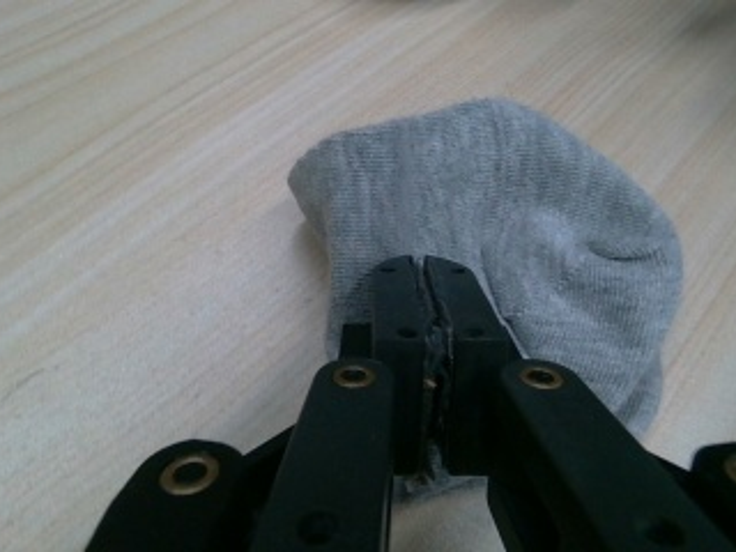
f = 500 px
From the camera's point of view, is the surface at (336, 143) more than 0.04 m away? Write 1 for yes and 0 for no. 1
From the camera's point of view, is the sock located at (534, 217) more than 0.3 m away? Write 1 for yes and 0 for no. 0
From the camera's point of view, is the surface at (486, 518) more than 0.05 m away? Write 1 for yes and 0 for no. 1
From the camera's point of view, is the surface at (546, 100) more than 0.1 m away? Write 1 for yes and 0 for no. 1
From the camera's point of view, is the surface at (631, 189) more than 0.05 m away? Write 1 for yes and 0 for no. 1
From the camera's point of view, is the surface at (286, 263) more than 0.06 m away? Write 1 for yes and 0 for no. 1
